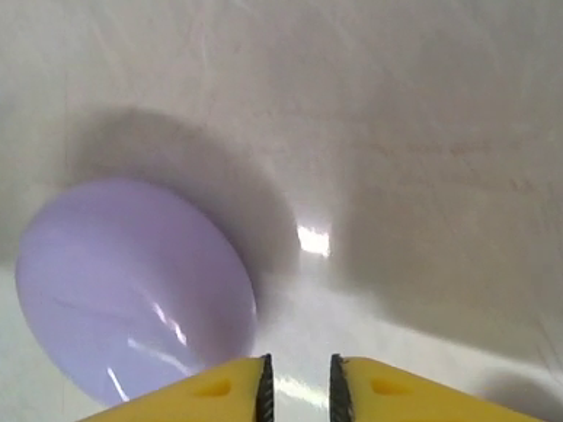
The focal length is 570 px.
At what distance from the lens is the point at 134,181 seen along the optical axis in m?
0.11

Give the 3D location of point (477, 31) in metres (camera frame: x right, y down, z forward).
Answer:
(0.027, -0.024, 0.075)

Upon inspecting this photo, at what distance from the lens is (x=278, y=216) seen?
4.06 inches

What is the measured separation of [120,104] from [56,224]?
0.98 inches

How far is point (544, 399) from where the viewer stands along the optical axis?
9.7 cm

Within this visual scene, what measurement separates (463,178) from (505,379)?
3.8cm

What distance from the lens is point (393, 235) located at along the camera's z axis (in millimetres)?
95

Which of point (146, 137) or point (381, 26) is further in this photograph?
point (146, 137)

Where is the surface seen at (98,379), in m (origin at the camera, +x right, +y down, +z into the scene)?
(-0.035, 0.032, 0.111)

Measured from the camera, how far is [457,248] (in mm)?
91

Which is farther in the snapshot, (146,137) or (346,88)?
(146,137)

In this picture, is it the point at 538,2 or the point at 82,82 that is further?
the point at 82,82

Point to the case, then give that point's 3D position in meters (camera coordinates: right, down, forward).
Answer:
[131, 285], at (-0.025, 0.012, 0.097)

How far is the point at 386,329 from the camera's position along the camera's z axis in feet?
0.34

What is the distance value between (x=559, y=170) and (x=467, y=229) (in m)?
0.02

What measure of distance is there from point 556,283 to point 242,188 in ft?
0.18

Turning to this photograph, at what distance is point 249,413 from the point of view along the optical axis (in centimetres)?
7.2

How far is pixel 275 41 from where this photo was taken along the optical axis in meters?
0.09
